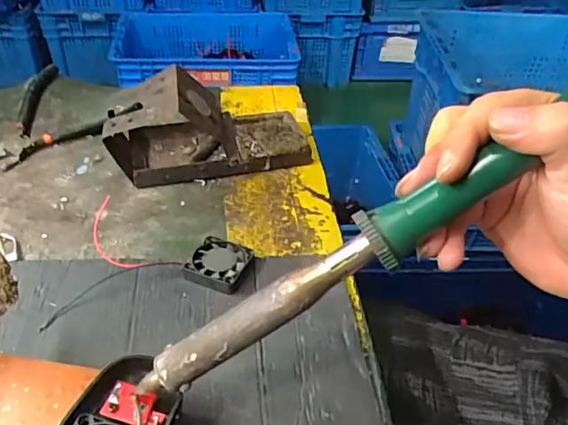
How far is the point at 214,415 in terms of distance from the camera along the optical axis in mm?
294

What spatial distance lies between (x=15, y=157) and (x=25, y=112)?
0.201 ft

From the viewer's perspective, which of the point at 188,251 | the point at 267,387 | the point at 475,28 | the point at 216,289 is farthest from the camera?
the point at 475,28

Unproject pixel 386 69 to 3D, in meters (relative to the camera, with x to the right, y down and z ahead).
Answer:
(0.402, -0.561, 2.059)

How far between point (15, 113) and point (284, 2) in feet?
4.763

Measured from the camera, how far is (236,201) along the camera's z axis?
0.446 meters

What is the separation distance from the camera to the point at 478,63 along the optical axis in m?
1.196

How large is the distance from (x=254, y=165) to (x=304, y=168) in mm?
46

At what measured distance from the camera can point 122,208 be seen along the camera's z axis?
43.0 cm

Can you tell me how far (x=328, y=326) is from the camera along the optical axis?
1.122 ft

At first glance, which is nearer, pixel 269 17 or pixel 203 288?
pixel 203 288

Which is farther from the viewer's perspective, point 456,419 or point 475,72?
point 475,72

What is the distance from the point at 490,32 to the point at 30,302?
110.4 cm

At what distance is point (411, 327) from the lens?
42.2 centimetres

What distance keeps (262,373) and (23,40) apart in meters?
1.888

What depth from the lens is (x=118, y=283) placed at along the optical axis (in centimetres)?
35.9

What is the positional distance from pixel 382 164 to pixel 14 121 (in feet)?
2.878

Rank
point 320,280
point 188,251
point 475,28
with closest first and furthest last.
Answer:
point 320,280
point 188,251
point 475,28

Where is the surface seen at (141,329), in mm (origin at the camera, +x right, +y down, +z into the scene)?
(-92, 75, 336)

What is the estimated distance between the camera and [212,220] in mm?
427

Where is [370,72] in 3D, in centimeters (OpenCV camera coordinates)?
(33.7, -54.6, 204.3)

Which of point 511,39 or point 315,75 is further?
point 315,75

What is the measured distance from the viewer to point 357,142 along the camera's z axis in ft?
4.226
